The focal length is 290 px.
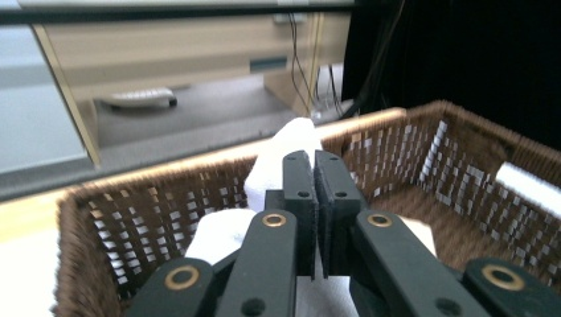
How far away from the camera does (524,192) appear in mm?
283

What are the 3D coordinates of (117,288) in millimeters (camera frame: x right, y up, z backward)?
(-135, -108, -235)

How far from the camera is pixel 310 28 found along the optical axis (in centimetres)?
149.6

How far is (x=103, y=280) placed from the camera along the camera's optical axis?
0.642 feet

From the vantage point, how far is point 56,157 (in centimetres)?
124.6

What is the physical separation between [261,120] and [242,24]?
596 millimetres

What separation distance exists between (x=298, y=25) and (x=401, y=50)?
52.1 cm

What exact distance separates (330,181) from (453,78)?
1.444 m

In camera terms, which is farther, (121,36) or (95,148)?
(95,148)

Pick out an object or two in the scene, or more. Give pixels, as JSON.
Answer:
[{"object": "white cloth", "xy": [282, 152]}]

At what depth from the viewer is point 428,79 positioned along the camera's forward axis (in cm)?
138.5

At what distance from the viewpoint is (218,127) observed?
5.545 ft

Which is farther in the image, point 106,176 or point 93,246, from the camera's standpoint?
point 106,176

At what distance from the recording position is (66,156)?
1263 millimetres

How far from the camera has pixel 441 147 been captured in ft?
1.144

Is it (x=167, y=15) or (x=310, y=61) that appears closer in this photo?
(x=167, y=15)

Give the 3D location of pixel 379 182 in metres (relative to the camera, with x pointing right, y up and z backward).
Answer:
(0.119, -0.029, -0.347)

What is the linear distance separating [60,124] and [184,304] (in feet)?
4.759
